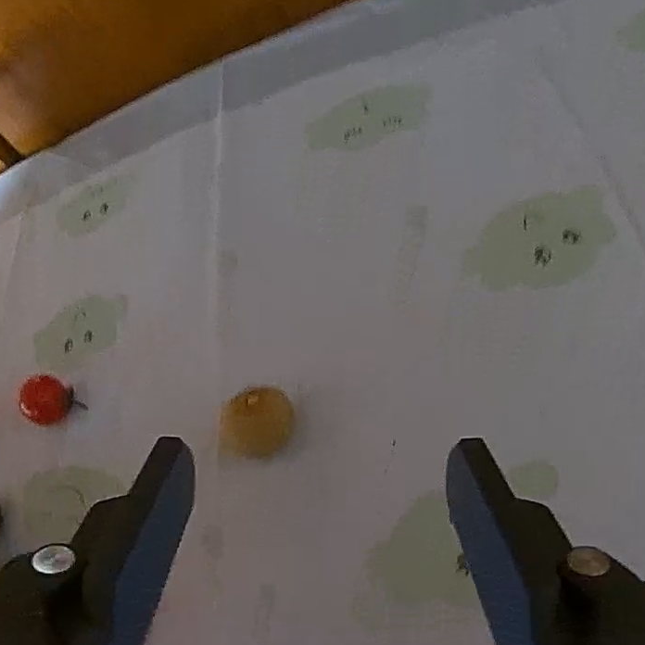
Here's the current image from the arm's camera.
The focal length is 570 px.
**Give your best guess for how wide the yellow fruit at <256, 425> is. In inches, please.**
1.1

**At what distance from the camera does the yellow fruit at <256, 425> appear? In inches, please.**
7.8

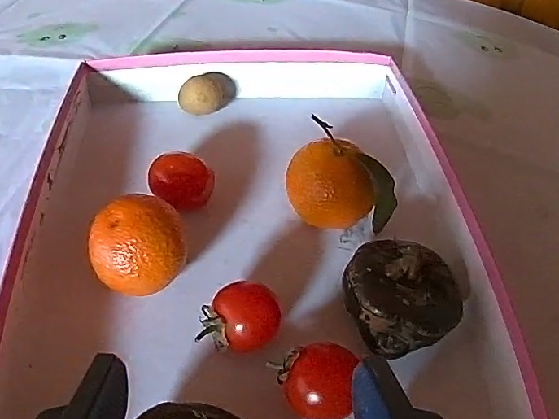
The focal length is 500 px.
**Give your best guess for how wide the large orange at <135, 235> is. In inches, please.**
1.5

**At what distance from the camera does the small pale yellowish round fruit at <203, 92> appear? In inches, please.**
10.6

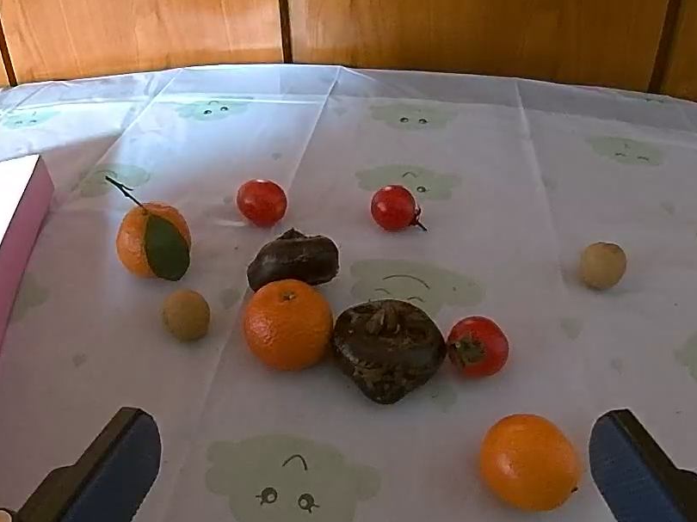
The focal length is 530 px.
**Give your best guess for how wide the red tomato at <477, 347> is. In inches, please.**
1.1

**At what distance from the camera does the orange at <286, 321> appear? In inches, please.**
8.4

